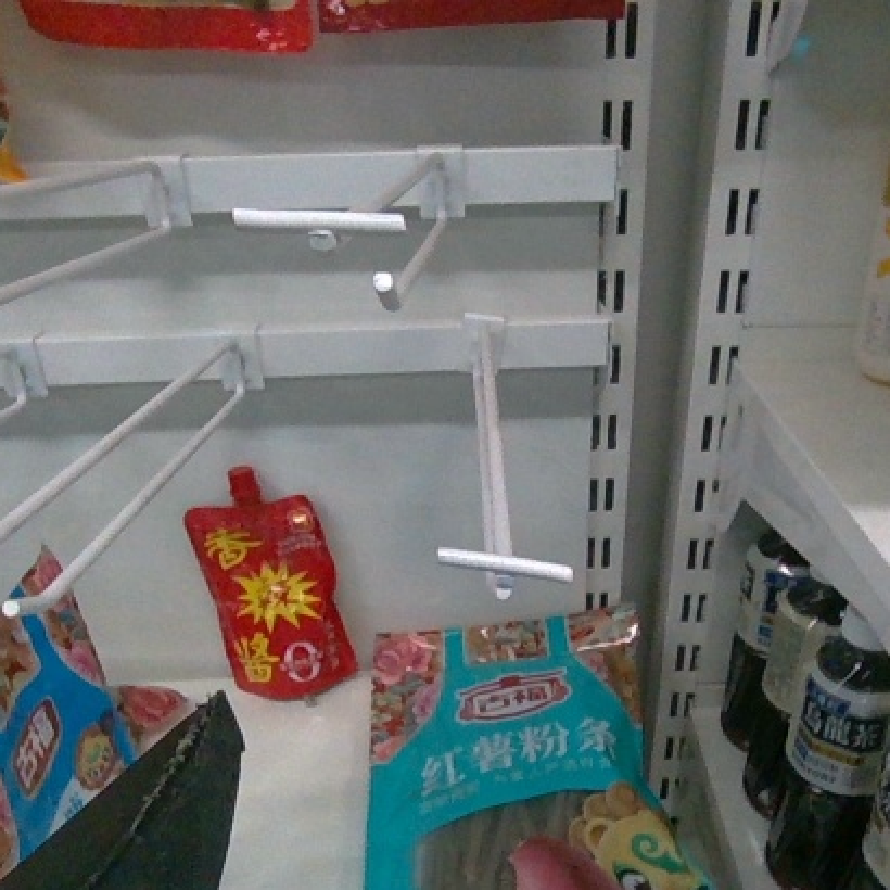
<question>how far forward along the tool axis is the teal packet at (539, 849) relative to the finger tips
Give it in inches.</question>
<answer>9.5 inches</answer>
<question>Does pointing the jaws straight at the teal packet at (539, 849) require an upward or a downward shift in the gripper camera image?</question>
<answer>Down</answer>
